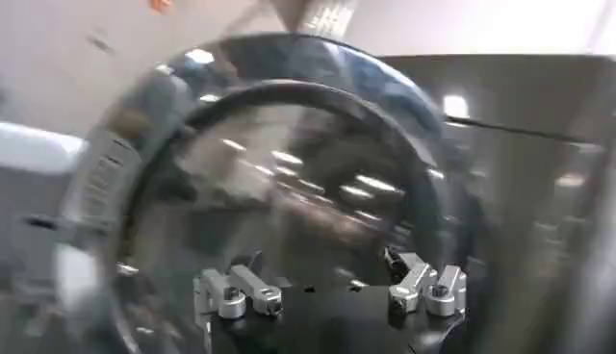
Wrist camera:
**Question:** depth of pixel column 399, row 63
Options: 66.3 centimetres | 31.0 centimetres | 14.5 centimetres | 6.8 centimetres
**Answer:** 66.3 centimetres

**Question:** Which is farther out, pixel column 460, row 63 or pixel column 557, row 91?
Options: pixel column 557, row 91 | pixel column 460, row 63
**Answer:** pixel column 460, row 63

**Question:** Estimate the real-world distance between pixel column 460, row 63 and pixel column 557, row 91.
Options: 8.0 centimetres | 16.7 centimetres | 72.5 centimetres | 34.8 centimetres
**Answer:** 16.7 centimetres

